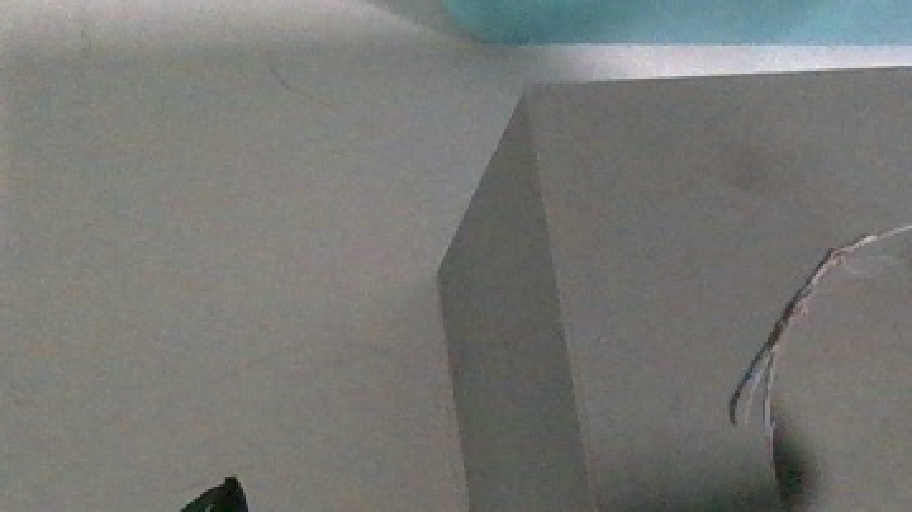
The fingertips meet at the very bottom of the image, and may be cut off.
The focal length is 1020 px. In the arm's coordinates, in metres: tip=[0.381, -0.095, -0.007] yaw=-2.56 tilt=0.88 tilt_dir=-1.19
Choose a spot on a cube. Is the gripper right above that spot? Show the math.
Cube: pixel (677, 272)
Where the gripper would land: (638, 496)
Error right in the image: about 0.003 m
Error up in the image: about 0.022 m
Image right, in the arm's axes = (cos(yaw), sin(yaw)) = (cos(-2.56), sin(-2.56)) = (-0.836, -0.549)
Image up, in the arm's axes = (-sin(yaw), cos(yaw)) = (0.549, -0.836)
Move = error right * image right + error up * image up = 0.003 * (-0.836, -0.549) + 0.022 * (0.549, -0.836) = (0.010, -0.020) m
New position = tip + move = (0.381, -0.095) + (0.010, -0.020) = (0.391, -0.115) m
Distance to move = sqrt(0.010^2 + (-0.020)^2) = 0.022 m
Lined up (within 0.02 m)? 0.022 >= 0.02, so no
